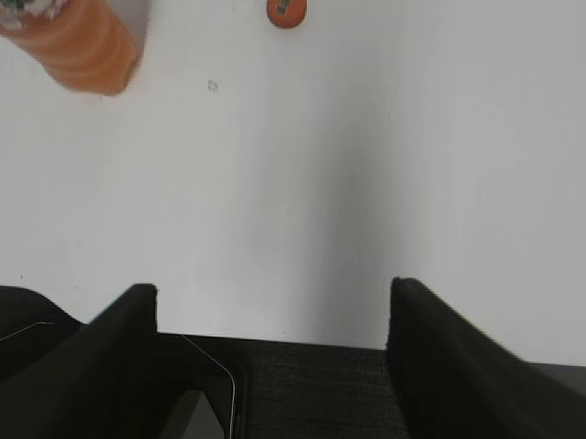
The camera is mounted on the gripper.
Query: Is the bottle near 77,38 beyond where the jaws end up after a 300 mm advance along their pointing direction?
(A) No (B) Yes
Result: A
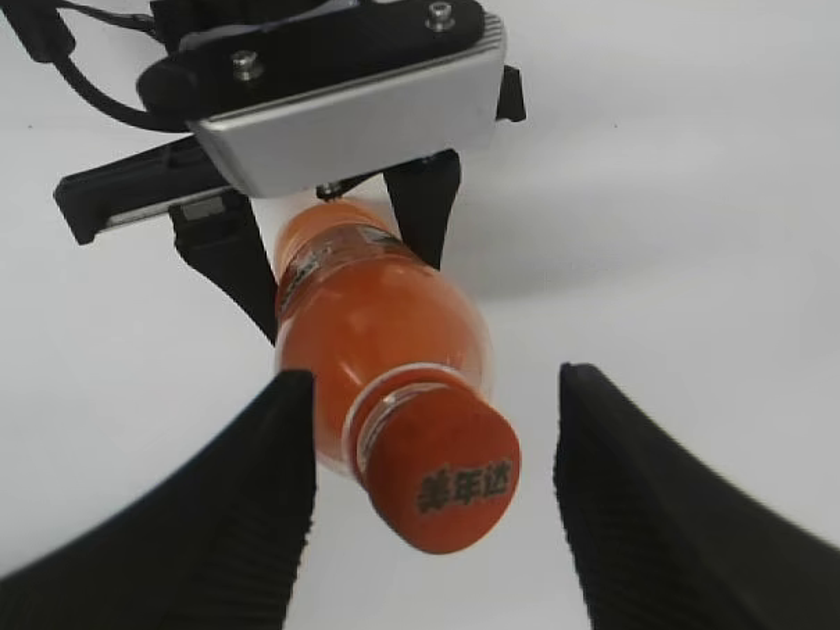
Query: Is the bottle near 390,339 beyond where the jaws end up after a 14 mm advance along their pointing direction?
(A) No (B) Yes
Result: B
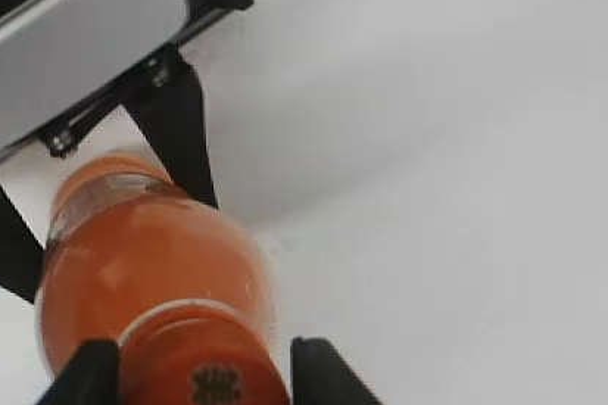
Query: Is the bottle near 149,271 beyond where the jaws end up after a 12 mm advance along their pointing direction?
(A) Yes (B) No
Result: A
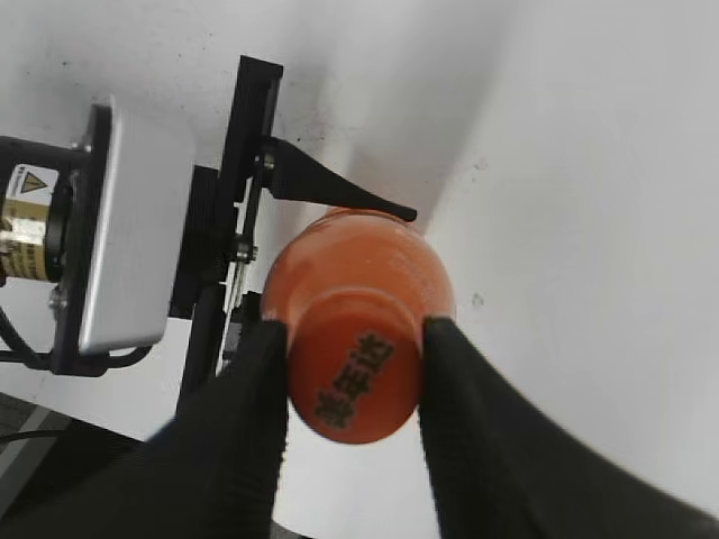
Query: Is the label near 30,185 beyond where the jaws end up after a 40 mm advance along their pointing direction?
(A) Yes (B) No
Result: A
